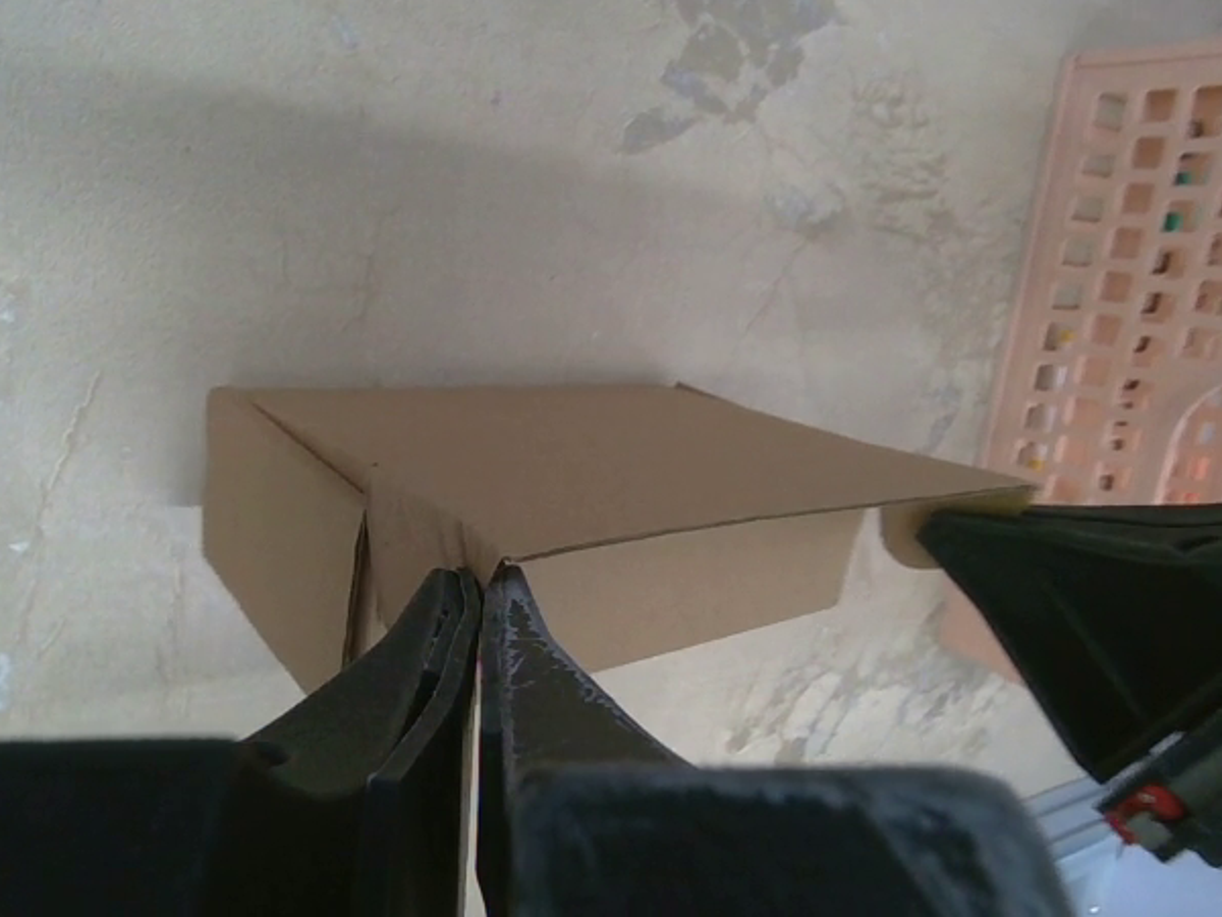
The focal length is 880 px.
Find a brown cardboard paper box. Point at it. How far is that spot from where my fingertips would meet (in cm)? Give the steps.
Where the fingertips would meet: pixel (482, 584), depth ≈ 14.8 cm
Brown cardboard paper box: pixel (404, 463), depth ≈ 18.6 cm
Ahead = object depth − fingertip depth = 18.6 − 14.8 = 3.8 cm
Right of the fingertips ≈ -1.9 cm
Down from the fingertips ≈ -1.9 cm
Total distance = √(ahead² + right² + down²) = √(3.8² + (-1.9)² + (-1.9)²) = 4.7 cm
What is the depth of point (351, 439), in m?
0.21
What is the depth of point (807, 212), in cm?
36.6
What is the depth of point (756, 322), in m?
0.37
